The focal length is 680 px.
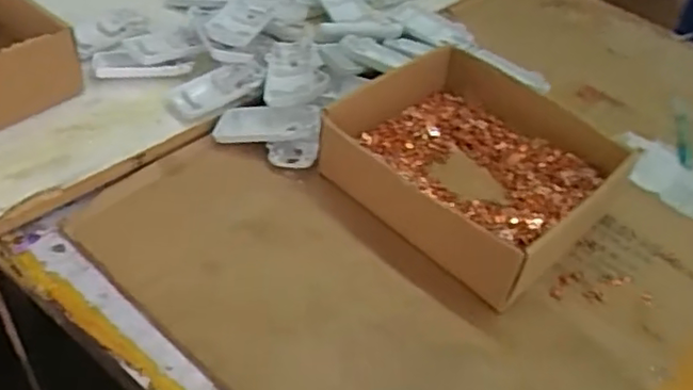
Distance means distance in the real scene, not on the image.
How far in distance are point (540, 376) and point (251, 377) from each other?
0.663 feet

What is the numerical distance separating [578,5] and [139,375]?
2.323 ft

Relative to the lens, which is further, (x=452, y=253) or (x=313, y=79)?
(x=313, y=79)

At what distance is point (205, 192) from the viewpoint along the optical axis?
586 mm

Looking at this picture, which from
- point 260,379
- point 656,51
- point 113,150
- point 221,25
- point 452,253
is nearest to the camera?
point 260,379

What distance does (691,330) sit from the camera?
1.673ft

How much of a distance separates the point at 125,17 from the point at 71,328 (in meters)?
0.36

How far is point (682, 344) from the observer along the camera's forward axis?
50.0cm

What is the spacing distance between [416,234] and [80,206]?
277 mm

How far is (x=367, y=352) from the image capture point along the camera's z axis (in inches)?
19.04

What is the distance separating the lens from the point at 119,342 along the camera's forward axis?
0.48m

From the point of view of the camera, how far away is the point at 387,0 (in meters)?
0.80

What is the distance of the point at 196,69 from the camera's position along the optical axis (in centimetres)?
66.0

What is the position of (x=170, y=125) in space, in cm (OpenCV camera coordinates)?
(-16.1, -6.4, 61.8)

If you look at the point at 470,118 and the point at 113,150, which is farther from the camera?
the point at 470,118

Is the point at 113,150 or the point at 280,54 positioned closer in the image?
the point at 113,150

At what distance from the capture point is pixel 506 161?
2.041 feet

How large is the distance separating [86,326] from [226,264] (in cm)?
11.0

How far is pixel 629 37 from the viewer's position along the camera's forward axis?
2.713 feet

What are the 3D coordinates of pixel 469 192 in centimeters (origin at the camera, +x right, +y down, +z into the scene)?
(11.0, -0.2, 60.4)

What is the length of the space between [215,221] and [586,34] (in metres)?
0.54

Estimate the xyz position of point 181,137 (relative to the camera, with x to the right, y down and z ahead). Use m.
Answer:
(-0.149, -0.052, 0.613)

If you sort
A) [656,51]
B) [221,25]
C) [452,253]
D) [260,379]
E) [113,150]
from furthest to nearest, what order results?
[656,51], [221,25], [113,150], [452,253], [260,379]
